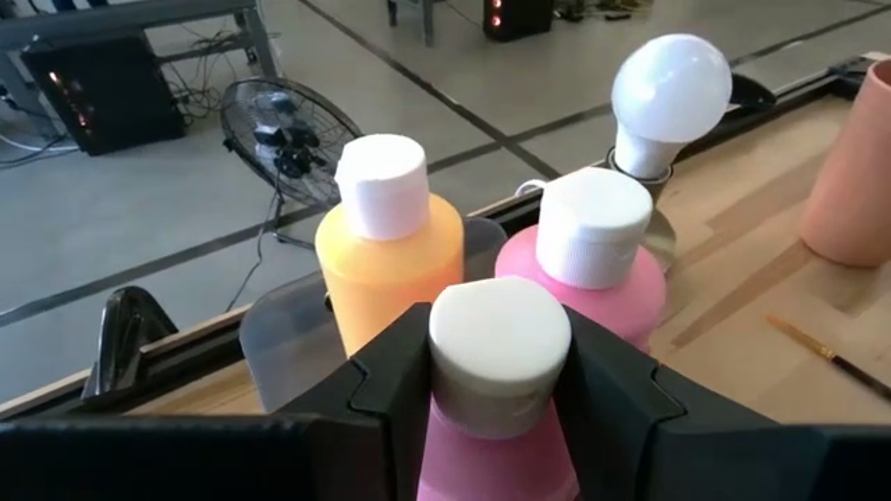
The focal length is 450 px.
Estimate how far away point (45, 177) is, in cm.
209.2
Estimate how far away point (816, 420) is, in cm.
24.1
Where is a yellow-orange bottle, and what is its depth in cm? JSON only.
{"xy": [391, 231], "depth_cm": 14.1}
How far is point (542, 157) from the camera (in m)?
2.04
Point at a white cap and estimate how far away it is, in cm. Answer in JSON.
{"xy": [499, 320], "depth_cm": 8.5}
